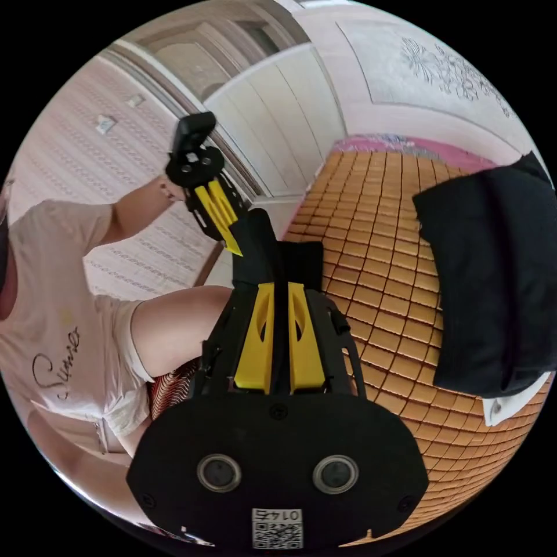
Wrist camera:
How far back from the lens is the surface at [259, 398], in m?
0.048 m.
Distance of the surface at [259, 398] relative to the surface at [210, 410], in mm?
18 mm.
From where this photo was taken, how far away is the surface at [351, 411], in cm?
4.2 cm.
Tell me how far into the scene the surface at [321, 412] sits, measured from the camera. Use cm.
4.3 cm.
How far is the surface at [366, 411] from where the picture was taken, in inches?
1.6 in.
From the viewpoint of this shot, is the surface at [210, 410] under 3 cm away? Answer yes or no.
No.
